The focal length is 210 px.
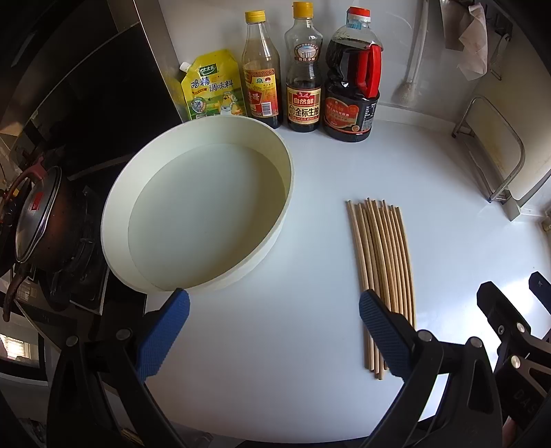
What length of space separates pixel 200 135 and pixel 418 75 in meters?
0.473

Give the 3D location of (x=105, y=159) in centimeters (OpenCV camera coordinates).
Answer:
(-46.1, -19.4, 41.3)

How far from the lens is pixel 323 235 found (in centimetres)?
28.6

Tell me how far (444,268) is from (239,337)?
1.026 feet

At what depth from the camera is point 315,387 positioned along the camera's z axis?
7.81 inches

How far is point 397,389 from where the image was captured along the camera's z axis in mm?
181

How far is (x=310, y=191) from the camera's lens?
12.63 inches

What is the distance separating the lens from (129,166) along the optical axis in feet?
0.942

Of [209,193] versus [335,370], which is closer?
[335,370]

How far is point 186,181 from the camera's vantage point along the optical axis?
321 mm

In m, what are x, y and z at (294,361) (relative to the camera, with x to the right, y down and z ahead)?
(0.023, 0.156, 0.216)

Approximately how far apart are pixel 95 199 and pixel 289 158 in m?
0.396

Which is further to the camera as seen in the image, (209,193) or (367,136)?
(367,136)

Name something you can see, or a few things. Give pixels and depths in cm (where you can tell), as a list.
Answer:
- round cream basin [200, 214]: 29.0 cm
- yellow seasoning pouch [214, 86]: 34.5 cm
- chopsticks [381, 272]: 25.1 cm
- dark pot [38, 221]

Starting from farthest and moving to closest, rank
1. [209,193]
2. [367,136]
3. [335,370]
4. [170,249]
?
[367,136] → [209,193] → [170,249] → [335,370]

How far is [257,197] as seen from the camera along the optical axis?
0.967ft

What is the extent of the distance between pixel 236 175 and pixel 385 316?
28.8 cm

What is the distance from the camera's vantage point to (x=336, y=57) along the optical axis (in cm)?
23.2
